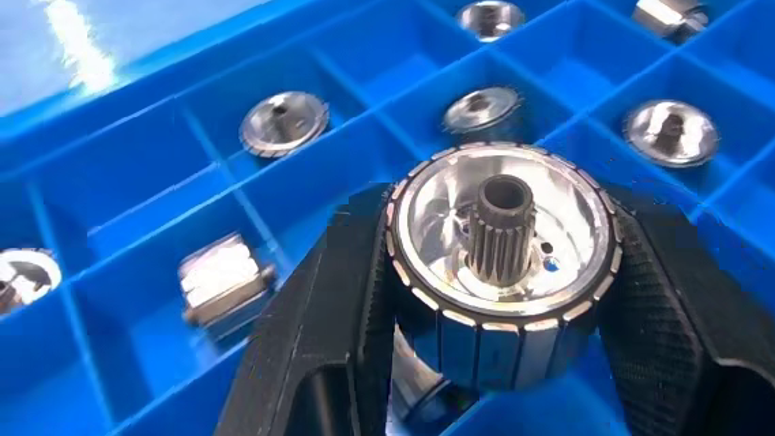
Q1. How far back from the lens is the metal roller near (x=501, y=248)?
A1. 7.3 cm.

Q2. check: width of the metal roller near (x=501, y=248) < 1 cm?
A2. No.

